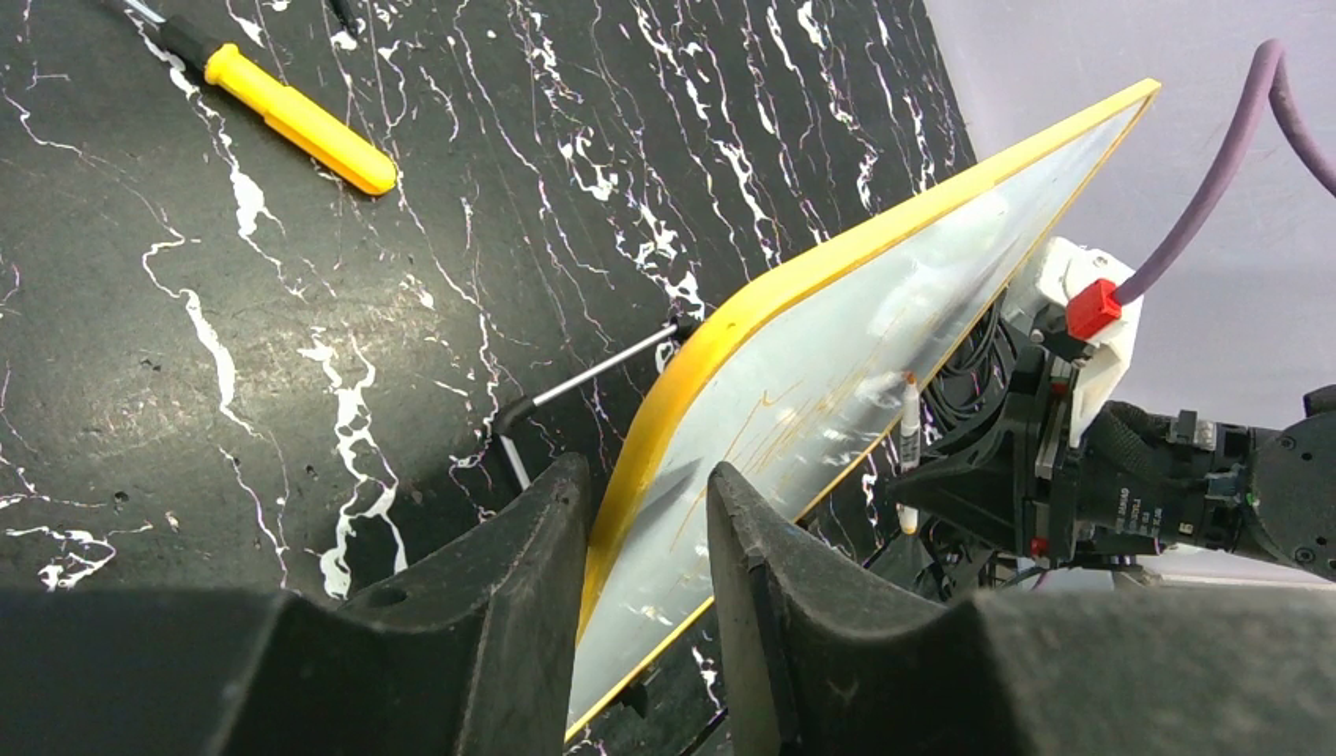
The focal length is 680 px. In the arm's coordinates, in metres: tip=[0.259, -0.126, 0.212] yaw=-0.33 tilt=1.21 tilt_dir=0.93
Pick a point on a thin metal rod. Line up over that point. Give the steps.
Thin metal rod: pixel (637, 347)
Where the gripper would land: (644, 465)
Gap right in the picture ≈ 0.147 m
Gap up in the picture ≈ 0.096 m
Picture right, in the arm's axes = (cos(yaw), sin(yaw)) = (cos(-0.33), sin(-0.33)) = (0.946, -0.324)
Picture up, in the arm's axes = (-sin(yaw), cos(yaw)) = (0.324, 0.946)
Move = gap right × picture right + gap up × picture up = 0.147 × (0.946, -0.324) + 0.096 × (0.324, 0.946) = (0.170, 0.043) m
Goal = tip + move = (0.259, -0.126) + (0.170, 0.043) = (0.429, -0.083) m
Distance to move = √(0.170² + 0.043²) = 0.175 m
Lined up before the move (within 0.02 m)? 0.175 ≥ 0.02, so no
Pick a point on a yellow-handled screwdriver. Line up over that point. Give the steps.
Yellow-handled screwdriver: pixel (298, 118)
Where the gripper would land: (644, 465)
Gap right in the picture ≈ -0.048 m
Gap up in the picture ≈ 0.161 m
Picture right, in the arm's axes = (cos(yaw), sin(yaw)) = (cos(-0.33), sin(-0.33)) = (0.946, -0.324)
Picture up, in the arm's axes = (-sin(yaw), cos(yaw)) = (0.324, 0.946)
Move = gap right × picture right + gap up × picture up = -0.048 × (0.946, -0.324) + 0.161 × (0.324, 0.946) = (0.007, 0.168) m
Goal = tip + move = (0.259, -0.126) + (0.007, 0.168) = (0.266, 0.042) m
Distance to move = √(0.007² + 0.168²) = 0.168 m
Lined up before the move (within 0.02 m)? 0.168 ≥ 0.02, so no
